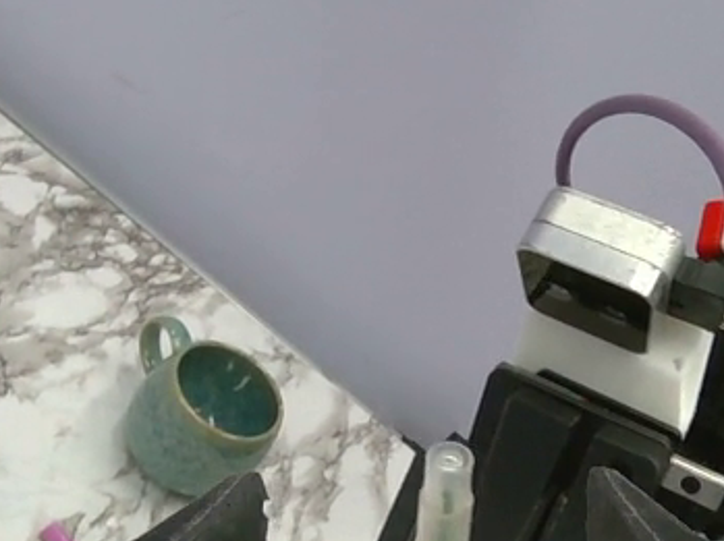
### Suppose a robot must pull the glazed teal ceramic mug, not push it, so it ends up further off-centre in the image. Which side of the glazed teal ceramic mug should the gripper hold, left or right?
left

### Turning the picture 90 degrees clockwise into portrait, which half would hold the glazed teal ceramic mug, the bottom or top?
top

